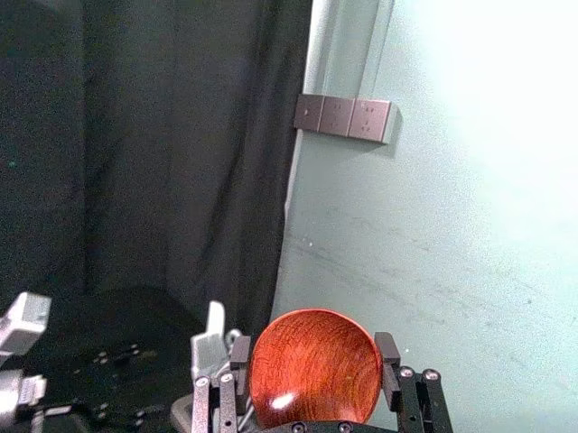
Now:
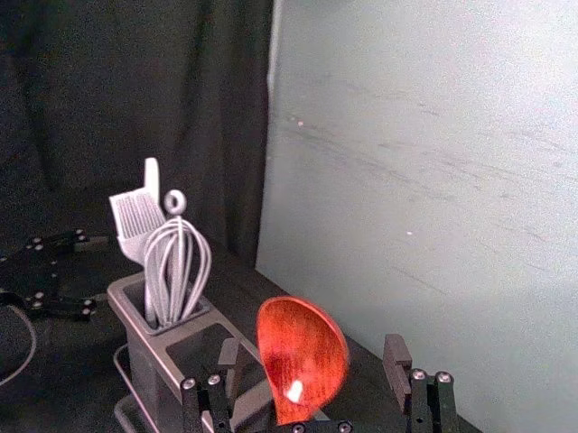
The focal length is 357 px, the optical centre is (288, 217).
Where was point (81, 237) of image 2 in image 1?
[135, 351]
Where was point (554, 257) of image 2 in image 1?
[538, 385]
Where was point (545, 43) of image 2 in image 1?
[508, 207]
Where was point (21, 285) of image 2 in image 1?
[89, 396]
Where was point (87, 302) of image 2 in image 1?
[139, 414]
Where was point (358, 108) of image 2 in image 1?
[361, 237]
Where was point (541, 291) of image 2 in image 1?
[531, 418]
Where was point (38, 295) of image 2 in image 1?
[102, 406]
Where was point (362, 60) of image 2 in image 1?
[365, 200]
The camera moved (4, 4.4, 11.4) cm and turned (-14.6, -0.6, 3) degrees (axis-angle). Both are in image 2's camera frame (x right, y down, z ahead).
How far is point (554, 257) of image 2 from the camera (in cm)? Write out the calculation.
Match in image 1: (538, 385)
Lens distortion: small
Corrected for the turn = (538, 385) rotated by (14.6, 0.6, -3) degrees = (530, 273)
Parallax in x = 530 − 554 = -24 px
Pixels from centre = 530 − 288 = 242 px
Depth = (focal length × move right − pixels from centre × move ahead) ÷ parallax = (357 × 4 − 242 × 11.4) ÷ (-24) = (1428 − 2758.8) ÷ (-24) = -1330.8 ÷ (-24) = 55.4 cm
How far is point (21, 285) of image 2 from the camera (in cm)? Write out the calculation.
Match in image 1: (89, 396)
Lens distortion: small
Corrected for the turn = (89, 396) rotated by (14.6, 0.6, -3) degrees = (118, 301)
Parallax in x = 118 − 21 = 97 px
Pixels from centre = 118 − 288 = -170 px
Depth = (focal length × move right − pixels from centre × move ahead) ÷ parallax = (357 × 4 − (-170) × 11.4) ÷ 97 = (1428 − (-1938)) ÷ 97 = 3366 ÷ 97 = 34.7 cm
